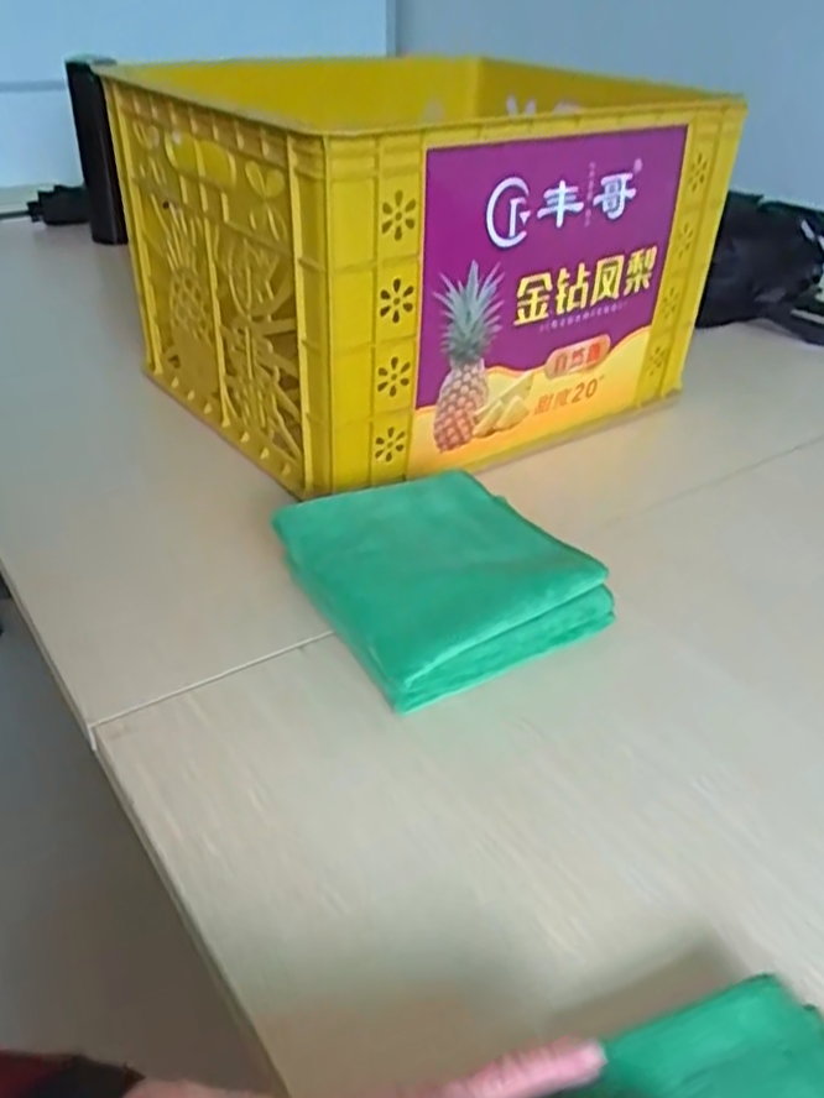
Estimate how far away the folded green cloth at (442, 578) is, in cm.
58.6
